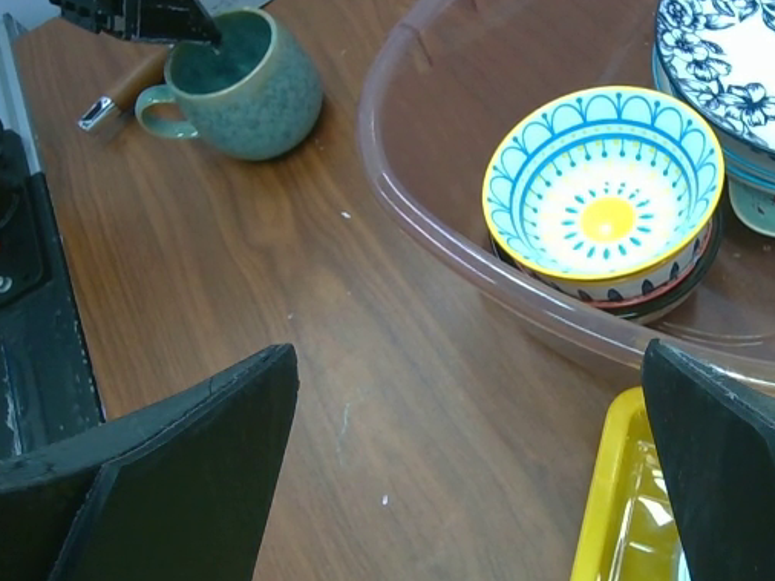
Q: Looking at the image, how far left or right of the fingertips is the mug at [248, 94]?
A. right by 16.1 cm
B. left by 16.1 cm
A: B
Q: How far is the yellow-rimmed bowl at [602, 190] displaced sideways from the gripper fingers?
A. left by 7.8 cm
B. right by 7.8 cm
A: B
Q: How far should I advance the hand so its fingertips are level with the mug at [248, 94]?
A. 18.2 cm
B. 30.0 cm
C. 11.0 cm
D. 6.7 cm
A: B
